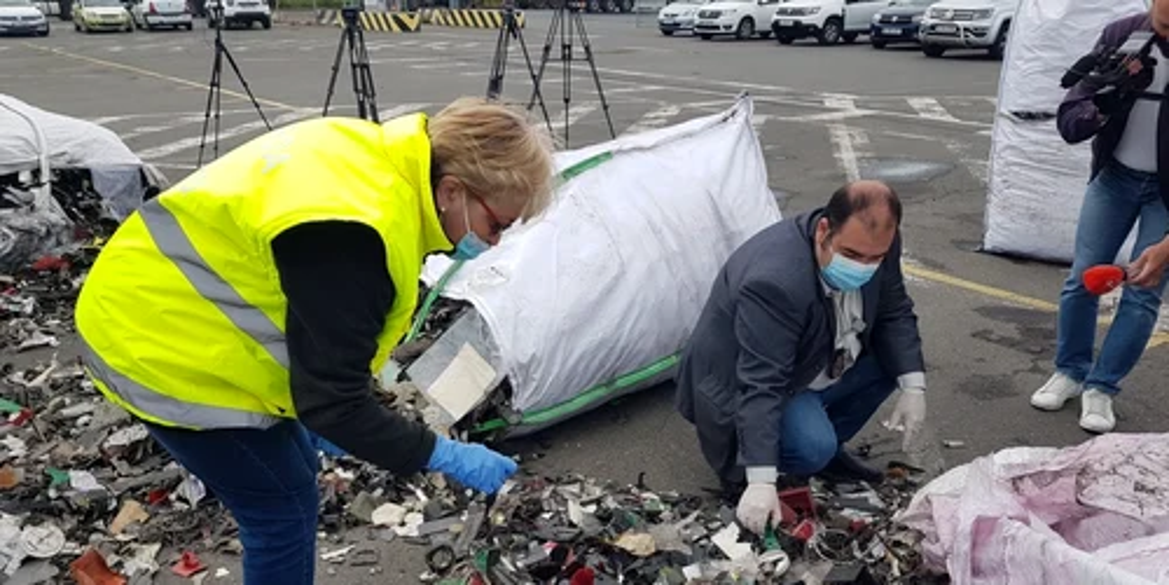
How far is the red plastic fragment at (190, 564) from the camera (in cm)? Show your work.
Edges: (173, 572), (198, 556)
Physical span: about 8.9 cm
Apparent span = sqrt((198 - 173)^2 + (572 - 556)^2) = 30 px
Focal length: about 1080 px
Depth = focal length * physical span / apparent span = 1080 * 8.9 / 30 = 320.4 cm
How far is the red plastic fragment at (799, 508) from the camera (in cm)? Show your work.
Edges: (792, 487), (796, 523)
Physical span: about 11.4 cm
Apparent span = sqrt((796 - 792)^2 + (523 - 487)^2) = 36 px
Depth = focal length * physical span / apparent span = 1080 * 11.4 / 36 = 342.0 cm
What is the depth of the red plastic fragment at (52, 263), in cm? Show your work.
Edges: (32, 263), (68, 263)
Physical span: about 19.9 cm
Apparent span = 68 - 32 = 36 px
Depth = focal length * physical span / apparent span = 1080 * 19.9 / 36 = 597.0 cm
